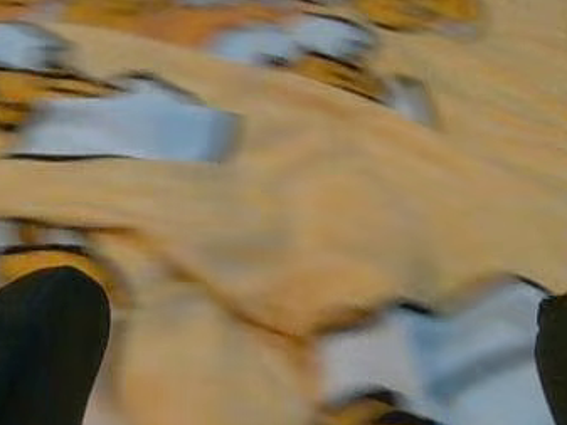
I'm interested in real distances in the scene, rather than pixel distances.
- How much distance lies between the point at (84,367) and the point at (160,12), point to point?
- 58.2 cm
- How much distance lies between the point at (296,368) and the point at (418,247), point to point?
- 10.8 cm
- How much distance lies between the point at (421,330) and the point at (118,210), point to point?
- 15.8 cm
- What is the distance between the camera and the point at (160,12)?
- 63.3 cm
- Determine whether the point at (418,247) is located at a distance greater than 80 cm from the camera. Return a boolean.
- false
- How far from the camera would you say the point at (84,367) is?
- 9.3 cm
